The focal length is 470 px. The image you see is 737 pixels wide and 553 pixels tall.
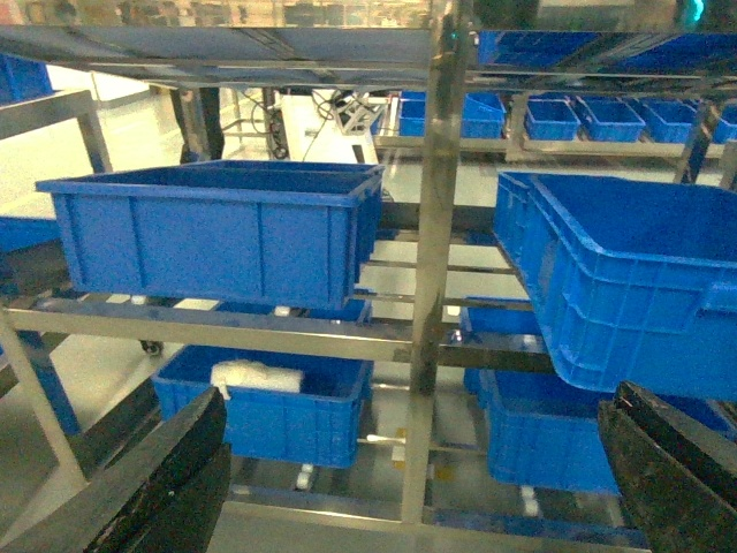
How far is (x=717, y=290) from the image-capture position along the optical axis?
1.422 ft

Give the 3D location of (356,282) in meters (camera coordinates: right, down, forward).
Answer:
(-0.037, -0.009, 0.769)

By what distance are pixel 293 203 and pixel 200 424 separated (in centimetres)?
57.3

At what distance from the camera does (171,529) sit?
0.077 meters

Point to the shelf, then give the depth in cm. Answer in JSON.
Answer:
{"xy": [435, 230], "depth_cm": 55.3}

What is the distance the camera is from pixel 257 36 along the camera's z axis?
0.554 meters

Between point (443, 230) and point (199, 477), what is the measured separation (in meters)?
0.488

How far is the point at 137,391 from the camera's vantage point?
1.082 metres

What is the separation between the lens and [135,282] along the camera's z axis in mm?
718

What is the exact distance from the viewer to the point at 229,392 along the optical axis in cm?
90.4

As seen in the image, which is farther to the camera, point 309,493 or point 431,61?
point 309,493

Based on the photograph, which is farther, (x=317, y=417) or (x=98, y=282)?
(x=317, y=417)

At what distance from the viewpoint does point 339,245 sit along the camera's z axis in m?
0.658

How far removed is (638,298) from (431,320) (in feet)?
0.808

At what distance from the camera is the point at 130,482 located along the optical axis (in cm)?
7.0

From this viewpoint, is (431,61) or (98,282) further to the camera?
(98,282)

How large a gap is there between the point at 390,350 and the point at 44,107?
1038 millimetres

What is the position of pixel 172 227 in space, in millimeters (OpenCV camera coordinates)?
(-301, -89, 677)
